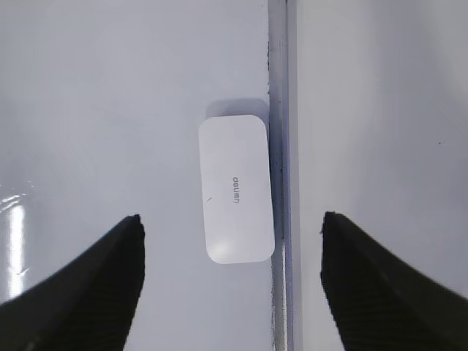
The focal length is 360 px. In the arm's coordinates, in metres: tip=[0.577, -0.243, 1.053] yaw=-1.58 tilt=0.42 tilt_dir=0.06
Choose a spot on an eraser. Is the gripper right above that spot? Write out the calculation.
Eraser: pixel (236, 189)
Where the gripper would land: (234, 188)
Error right in the picture ≈ 0.002 m
Error up in the picture ≈ -0.002 m
Picture right, in the arm's axes = (cos(yaw), sin(yaw)) = (cos(-1.58), sin(-1.58)) = (-0.009, -1.000)
Picture up, in the arm's axes = (-sin(yaw), cos(yaw)) = (1.000, -0.009)
Move = error right × picture right + error up × picture up = 0.002 × (-0.009, -1.000) + (-0.002) × (1.000, -0.009) = (-0.002, -0.002) m
New position = tip + move = (0.577, -0.243) + (-0.002, -0.002) = (0.575, -0.245) m
Length of the move = √((-0.002)² + (-0.002)²) = 0.003 m
Lined up (within 0.02 m)? 0.003 < 0.02, so yes
